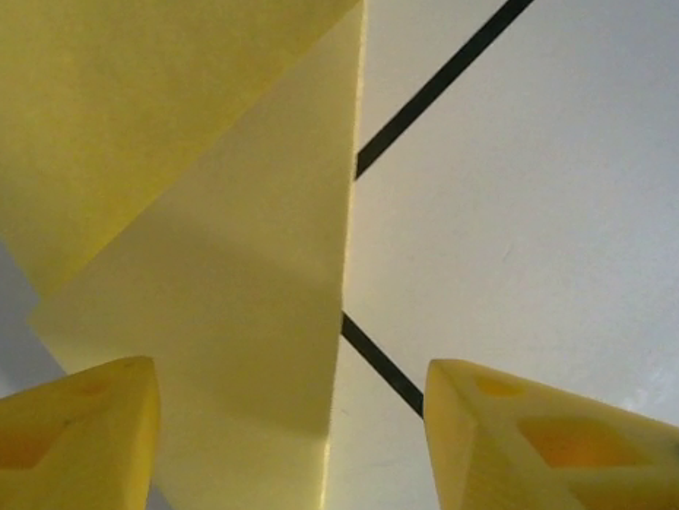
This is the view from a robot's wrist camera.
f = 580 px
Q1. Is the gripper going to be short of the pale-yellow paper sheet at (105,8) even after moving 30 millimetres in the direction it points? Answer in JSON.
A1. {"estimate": true}

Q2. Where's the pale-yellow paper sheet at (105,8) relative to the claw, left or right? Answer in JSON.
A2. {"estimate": "left"}

